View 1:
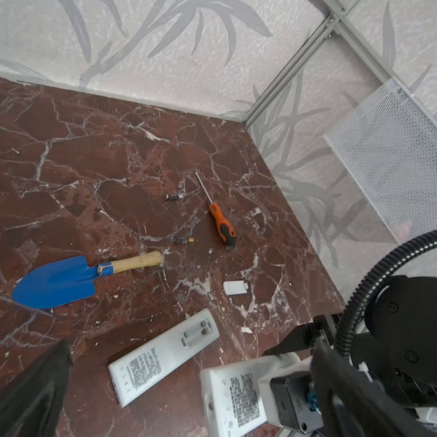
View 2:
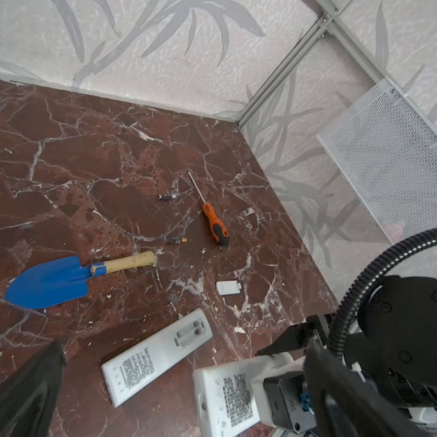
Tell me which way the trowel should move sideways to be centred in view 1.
right
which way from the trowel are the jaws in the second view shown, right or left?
right
